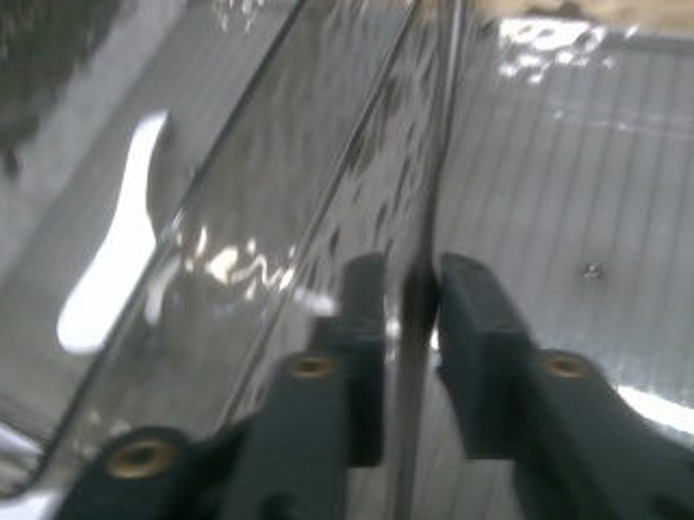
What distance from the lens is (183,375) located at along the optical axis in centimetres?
15.6

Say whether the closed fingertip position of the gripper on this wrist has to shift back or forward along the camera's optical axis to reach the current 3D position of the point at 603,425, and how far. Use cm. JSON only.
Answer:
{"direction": "back", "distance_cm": 5.8}

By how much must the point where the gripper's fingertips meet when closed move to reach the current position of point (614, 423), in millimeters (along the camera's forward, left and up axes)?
(-57, -17, -13)

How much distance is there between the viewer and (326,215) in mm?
213

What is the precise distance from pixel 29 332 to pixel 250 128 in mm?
161

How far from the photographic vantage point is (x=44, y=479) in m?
0.117

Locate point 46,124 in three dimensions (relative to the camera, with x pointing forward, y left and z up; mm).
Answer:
(285, 176, 80)

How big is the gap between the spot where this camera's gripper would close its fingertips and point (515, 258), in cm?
9.1

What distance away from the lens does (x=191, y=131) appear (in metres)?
0.258

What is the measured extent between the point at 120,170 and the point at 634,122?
0.834 ft

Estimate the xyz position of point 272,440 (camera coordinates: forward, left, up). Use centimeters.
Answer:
(5.5, 0.9, -2.1)

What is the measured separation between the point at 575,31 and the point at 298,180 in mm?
157

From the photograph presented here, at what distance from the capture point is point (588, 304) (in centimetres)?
17.2

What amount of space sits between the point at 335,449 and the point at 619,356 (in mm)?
147

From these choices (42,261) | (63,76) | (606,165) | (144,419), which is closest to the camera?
(144,419)

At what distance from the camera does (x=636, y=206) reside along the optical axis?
0.598 feet

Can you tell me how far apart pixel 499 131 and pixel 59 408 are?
230 mm

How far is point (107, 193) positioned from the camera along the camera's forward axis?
255 mm

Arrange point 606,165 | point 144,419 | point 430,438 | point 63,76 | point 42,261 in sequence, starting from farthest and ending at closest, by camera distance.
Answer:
point 63,76, point 42,261, point 606,165, point 430,438, point 144,419

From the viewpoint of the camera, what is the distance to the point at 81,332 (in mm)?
193

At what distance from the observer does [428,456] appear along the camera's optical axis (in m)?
0.164

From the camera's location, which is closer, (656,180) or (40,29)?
(656,180)

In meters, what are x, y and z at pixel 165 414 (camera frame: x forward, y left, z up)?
(0.153, 0.058, -0.050)

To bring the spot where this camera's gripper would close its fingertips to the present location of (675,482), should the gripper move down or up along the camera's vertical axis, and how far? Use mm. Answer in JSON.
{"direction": "down", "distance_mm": 16}

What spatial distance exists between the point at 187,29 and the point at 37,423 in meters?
0.232

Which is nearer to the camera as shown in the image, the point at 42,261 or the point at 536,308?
the point at 536,308

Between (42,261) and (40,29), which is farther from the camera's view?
(40,29)
